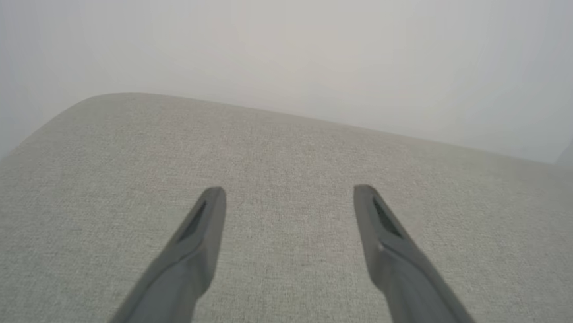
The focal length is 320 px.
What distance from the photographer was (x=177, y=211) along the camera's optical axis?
0.949ft

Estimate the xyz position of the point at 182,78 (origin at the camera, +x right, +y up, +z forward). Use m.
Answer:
(-0.207, 0.166, 0.641)

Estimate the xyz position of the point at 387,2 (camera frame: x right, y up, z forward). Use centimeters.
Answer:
(18.4, 29.1, 56.9)

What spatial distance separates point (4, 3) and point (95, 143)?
1.495 ft

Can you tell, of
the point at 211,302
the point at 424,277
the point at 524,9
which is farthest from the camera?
the point at 524,9

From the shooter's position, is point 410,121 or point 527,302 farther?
point 410,121

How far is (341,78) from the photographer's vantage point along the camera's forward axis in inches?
25.43

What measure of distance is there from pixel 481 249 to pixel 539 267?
0.058 m

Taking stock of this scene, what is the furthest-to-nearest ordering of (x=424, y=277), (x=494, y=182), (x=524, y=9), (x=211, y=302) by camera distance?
(x=524, y=9) → (x=494, y=182) → (x=211, y=302) → (x=424, y=277)

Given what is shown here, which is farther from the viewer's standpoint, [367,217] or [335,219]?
[335,219]

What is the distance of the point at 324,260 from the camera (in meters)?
0.272

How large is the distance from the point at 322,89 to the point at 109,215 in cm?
48.1

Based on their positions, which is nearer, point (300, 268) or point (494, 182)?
point (300, 268)

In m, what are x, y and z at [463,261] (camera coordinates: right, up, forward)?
(0.161, -0.091, 0.294)

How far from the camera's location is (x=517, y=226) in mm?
345

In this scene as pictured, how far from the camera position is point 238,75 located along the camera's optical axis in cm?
63.9

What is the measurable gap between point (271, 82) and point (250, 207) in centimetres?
39.7

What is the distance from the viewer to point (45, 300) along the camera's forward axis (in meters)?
0.213

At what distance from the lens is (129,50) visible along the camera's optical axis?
61.5cm

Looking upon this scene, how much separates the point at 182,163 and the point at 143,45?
0.381 metres

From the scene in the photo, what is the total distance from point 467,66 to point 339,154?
1.395ft

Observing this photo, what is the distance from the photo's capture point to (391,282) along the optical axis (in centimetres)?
7.5

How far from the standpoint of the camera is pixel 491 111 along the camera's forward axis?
27.56 inches
